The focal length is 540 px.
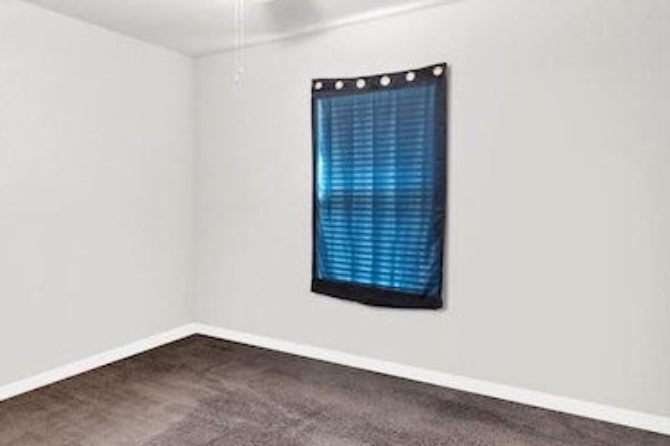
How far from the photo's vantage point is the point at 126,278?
4.02m

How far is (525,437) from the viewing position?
275cm

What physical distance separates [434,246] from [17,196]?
8.57 ft

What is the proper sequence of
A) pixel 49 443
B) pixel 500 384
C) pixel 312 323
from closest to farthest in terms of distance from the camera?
pixel 49 443 → pixel 500 384 → pixel 312 323

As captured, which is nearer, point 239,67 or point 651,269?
point 651,269

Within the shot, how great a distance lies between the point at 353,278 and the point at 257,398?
110cm

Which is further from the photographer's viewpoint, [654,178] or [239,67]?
[239,67]

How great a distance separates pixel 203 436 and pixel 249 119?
256 cm

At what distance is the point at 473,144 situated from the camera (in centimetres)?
340

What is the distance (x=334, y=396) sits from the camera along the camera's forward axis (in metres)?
3.26

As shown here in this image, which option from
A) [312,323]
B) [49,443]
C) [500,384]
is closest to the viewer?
[49,443]

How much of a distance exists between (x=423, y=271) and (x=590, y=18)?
5.44 feet

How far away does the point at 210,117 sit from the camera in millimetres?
4578

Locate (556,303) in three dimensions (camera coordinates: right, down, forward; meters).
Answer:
(1.25, 0.47, 3.14)

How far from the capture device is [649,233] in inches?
114

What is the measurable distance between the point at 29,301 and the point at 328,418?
203 cm

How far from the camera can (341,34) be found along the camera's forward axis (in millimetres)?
3918

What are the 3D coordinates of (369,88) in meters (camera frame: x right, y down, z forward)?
(0.22, -0.88, 3.74)

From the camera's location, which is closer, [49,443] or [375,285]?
[49,443]

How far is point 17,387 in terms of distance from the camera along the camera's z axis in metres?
3.20

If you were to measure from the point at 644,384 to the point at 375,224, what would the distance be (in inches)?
70.9

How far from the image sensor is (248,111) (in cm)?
438

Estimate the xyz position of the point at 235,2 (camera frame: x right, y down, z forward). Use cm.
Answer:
(-62, -133, 343)
